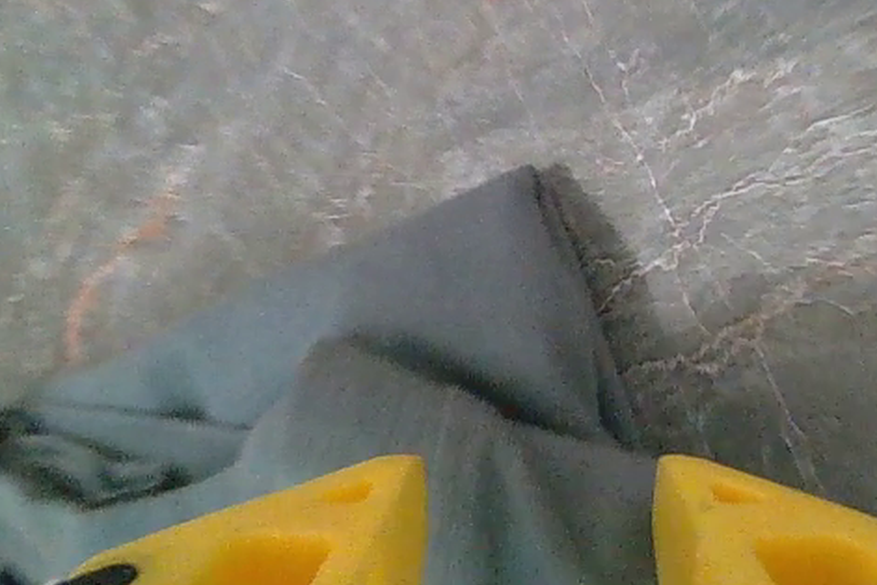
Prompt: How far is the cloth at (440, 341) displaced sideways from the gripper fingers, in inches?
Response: 0.7 inches to the left.

